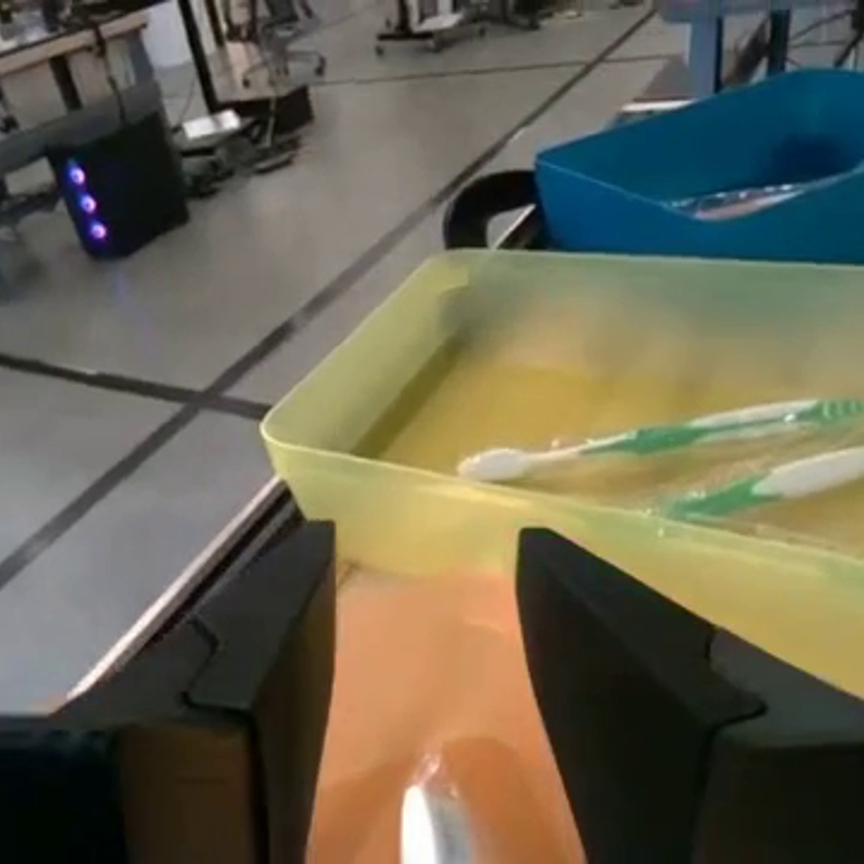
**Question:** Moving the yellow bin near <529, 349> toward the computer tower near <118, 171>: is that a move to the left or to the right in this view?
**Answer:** left

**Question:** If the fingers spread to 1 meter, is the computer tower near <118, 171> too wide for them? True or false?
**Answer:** False

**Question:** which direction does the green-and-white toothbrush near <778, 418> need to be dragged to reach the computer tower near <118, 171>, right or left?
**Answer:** left

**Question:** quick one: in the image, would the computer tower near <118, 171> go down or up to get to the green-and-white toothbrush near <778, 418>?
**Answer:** down

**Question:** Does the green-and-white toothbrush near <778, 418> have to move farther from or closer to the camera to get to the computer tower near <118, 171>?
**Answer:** farther

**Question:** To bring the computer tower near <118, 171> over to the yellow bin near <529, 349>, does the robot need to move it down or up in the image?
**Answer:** down

